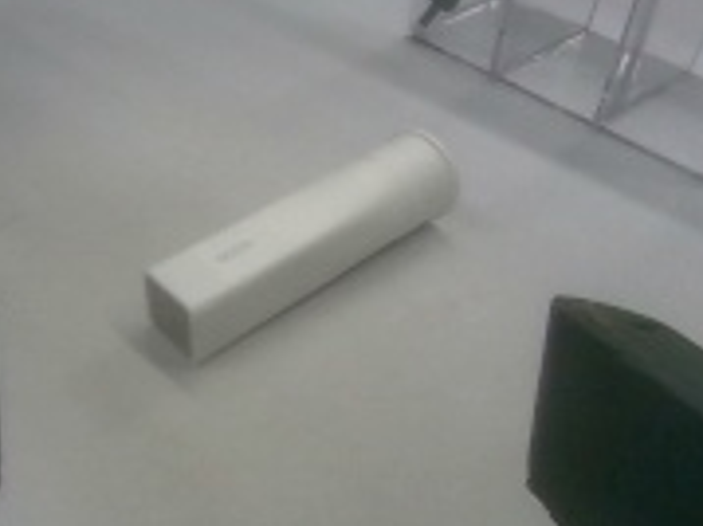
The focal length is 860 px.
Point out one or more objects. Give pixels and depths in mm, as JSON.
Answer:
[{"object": "white tube", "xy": [304, 241], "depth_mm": 210}]

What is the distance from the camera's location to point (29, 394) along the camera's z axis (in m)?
0.190

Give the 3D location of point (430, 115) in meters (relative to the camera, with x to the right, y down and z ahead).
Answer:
(0.025, -0.049, 0.298)

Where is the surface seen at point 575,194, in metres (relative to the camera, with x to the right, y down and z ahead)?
(0.065, -0.020, 0.272)

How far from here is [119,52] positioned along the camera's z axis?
312 millimetres

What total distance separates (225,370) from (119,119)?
0.117m

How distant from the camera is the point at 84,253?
0.228m

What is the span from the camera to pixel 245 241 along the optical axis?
20.6cm

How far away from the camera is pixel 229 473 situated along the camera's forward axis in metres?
0.181

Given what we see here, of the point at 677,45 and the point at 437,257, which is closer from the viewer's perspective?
the point at 437,257

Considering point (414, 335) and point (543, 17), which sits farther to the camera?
point (543, 17)

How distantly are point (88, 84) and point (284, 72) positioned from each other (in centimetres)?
7.1

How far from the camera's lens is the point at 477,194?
0.877 ft

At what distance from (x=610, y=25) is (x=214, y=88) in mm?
127

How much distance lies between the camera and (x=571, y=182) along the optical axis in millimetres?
277

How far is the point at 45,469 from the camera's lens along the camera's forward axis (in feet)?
0.576

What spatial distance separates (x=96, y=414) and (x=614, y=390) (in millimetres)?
130

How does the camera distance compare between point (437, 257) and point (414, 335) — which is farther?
point (437, 257)
